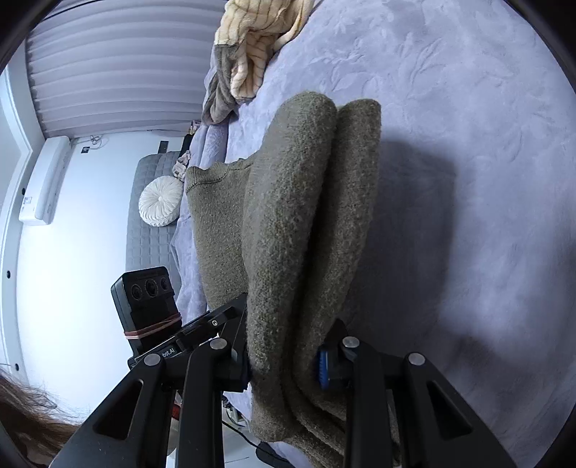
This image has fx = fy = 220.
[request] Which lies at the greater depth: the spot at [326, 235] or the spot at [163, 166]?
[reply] the spot at [163, 166]
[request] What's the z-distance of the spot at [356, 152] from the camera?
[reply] 74mm
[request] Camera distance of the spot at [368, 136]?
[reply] 72mm
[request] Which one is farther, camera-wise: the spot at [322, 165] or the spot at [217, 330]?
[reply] the spot at [217, 330]
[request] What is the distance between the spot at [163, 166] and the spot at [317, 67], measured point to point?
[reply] 1733mm
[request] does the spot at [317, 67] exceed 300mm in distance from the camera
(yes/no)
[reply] no
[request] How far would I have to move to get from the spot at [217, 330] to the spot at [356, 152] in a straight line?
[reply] 165mm
